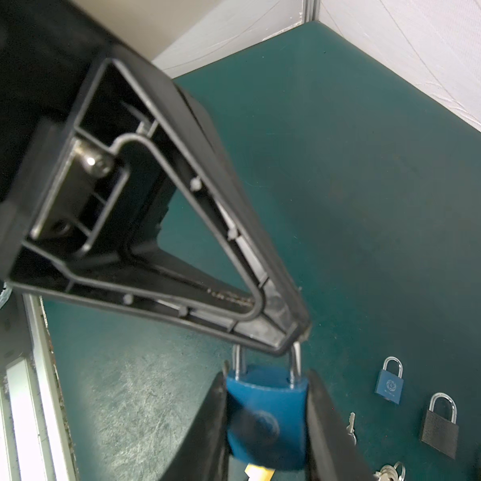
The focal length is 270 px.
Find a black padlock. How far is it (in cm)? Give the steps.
Position in the image: (438, 429)
Edges: (422, 422), (458, 427)
Apparent size = sqrt((458 - 422)**2 + (427 - 422)**2) = 36 px
Actual size ~ 3.5 cm
Distance from the camera = focal length * actual size / apparent size = 270 * 3.5 / 36 = 26.2 cm
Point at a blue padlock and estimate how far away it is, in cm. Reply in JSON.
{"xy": [390, 383], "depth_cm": 29.0}
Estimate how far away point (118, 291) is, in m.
0.077
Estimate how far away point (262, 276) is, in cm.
7.3
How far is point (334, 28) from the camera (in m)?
0.662
